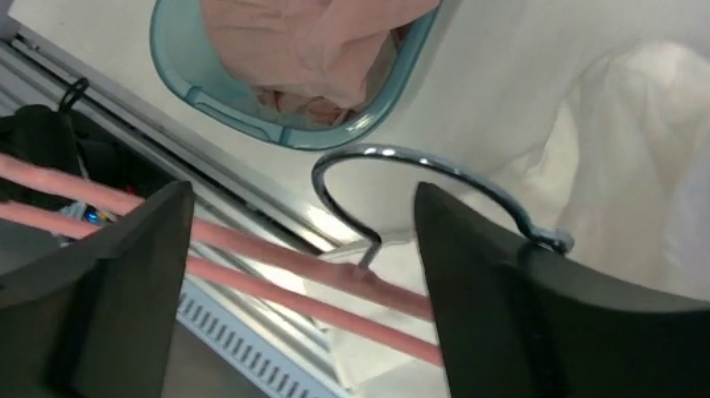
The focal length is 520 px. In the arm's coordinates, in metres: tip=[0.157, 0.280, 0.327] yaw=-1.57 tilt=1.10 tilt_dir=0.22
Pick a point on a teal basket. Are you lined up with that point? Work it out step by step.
Teal basket: at (190, 69)
Where the gripper would land, going straight down: (459, 211)
Offset right in the picture ~ -0.220 m
Offset up in the picture ~ 0.131 m
Picture right, in the arm's axes = (cos(yaw), sin(yaw)) = (cos(-1.57), sin(-1.57)) = (0.001, -1.000)
Picture up, in the arm's axes = (-sin(yaw), cos(yaw)) = (1.000, 0.001)
Move = offset right * picture right + offset up * picture up = -0.220 * (0.001, -1.000) + 0.131 * (1.000, 0.001) = (0.131, 0.220) m
Goal = tip + move = (0.157, 0.280) + (0.131, 0.220) = (0.288, 0.500) m
Length of the move = sqrt(0.131**2 + 0.220**2) = 0.256 m
Lined up (within 0.02 m)? 0.256 >= 0.02, so no
